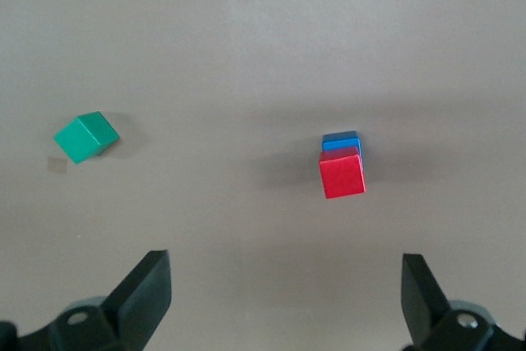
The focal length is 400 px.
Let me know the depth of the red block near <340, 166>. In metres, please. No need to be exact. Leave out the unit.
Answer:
0.47
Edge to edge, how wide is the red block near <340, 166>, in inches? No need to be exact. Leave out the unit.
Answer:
2
